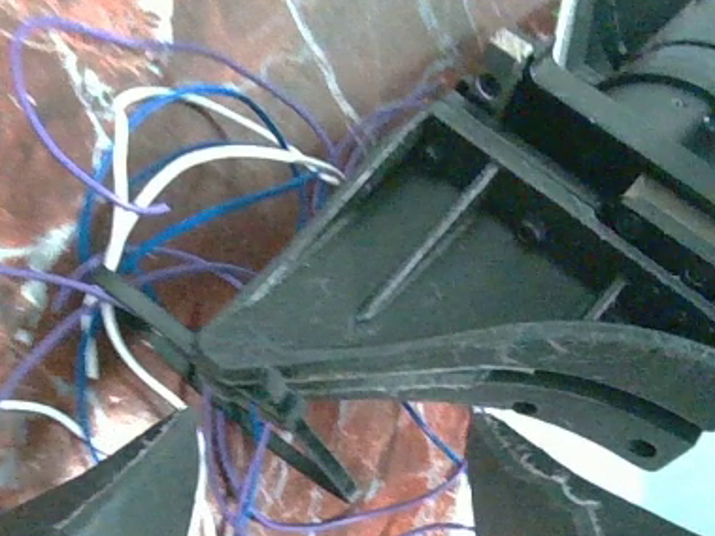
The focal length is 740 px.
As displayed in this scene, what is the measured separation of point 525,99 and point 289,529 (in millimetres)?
138

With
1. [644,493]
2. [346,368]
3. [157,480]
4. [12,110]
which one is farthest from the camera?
[644,493]

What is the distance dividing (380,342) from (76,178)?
9.4cm

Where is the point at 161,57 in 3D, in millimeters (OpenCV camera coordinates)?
(-57, -61, 220)

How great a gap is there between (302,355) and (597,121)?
8.2 centimetres

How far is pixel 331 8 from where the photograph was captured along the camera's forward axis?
0.28 meters

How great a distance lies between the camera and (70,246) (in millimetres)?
187

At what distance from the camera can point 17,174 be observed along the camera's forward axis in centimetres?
18.2

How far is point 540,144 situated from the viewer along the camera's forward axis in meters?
0.18

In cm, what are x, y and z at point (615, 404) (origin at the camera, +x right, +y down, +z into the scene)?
(6.0, 3.2, 17.1)

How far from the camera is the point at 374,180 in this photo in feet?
0.57

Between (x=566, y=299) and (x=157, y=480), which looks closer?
(x=157, y=480)

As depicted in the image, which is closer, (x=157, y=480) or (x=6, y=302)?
(x=157, y=480)

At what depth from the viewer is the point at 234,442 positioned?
0.688 feet

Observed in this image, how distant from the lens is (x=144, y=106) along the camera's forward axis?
8.33 inches

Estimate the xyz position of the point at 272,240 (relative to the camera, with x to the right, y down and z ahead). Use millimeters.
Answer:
(-27, -8, 235)

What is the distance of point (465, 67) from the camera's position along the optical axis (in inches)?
13.16

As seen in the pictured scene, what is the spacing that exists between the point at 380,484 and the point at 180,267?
10.1 cm

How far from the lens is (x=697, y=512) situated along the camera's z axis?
0.40 meters

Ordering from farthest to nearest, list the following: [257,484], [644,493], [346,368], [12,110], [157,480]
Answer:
[644,493]
[257,484]
[12,110]
[346,368]
[157,480]

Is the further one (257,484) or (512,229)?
(257,484)

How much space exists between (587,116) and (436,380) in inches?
2.64

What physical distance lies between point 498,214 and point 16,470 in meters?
0.13
